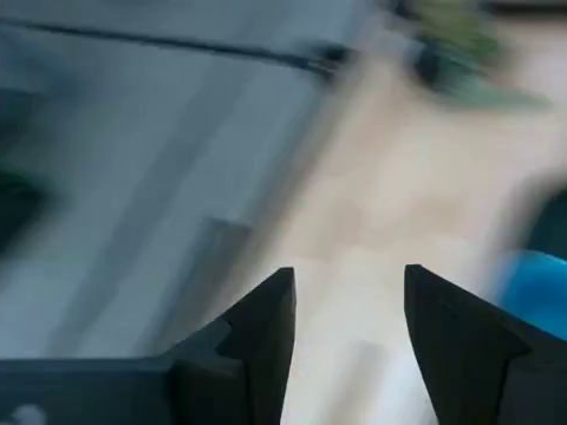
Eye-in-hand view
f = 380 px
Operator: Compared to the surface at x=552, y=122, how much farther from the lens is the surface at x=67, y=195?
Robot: Close to 208 centimeters.
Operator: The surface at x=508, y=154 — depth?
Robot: Maybe 43 centimeters.
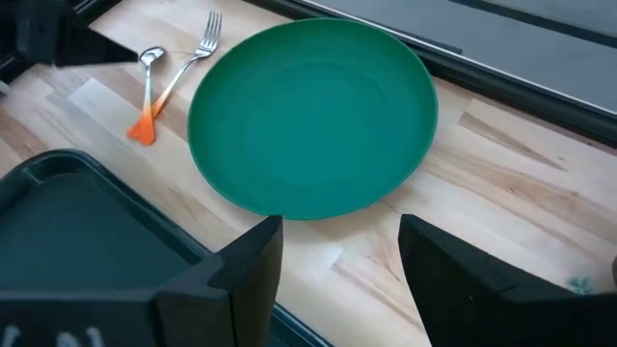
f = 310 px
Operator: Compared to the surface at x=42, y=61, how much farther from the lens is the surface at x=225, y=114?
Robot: Close to 11 centimeters.
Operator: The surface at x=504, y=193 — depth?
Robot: Maybe 29 centimeters.
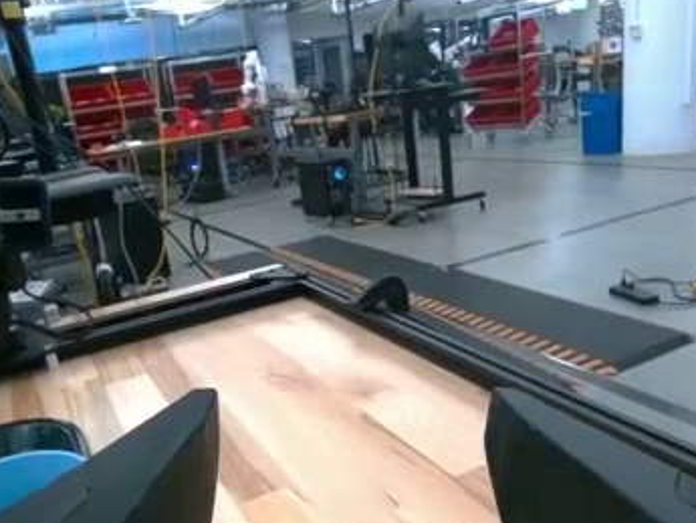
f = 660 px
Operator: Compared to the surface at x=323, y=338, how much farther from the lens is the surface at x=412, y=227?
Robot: Close to 482 centimeters.
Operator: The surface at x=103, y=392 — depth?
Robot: Maybe 63 centimeters.
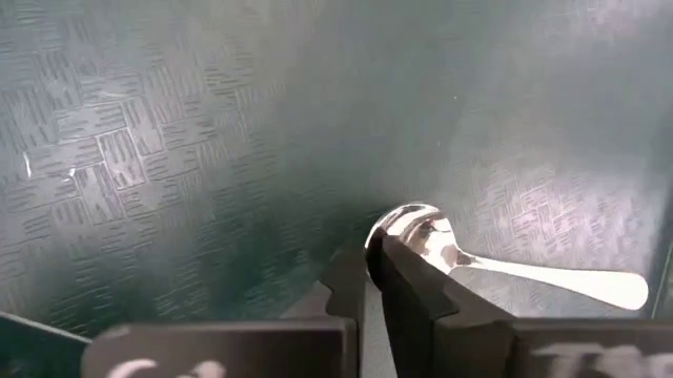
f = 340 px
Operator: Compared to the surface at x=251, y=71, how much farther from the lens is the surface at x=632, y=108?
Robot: Close to 7 centimeters.
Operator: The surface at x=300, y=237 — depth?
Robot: Maybe 12 centimeters.
